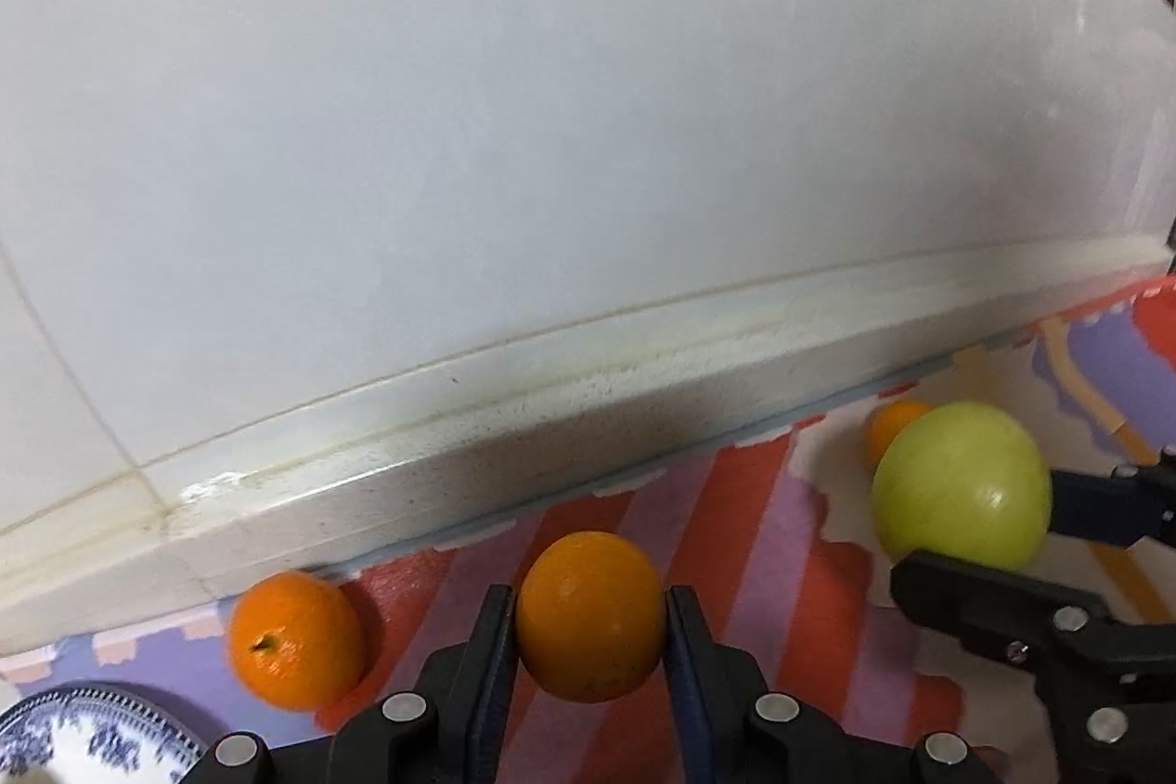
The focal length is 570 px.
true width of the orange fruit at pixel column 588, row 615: 0.031 m
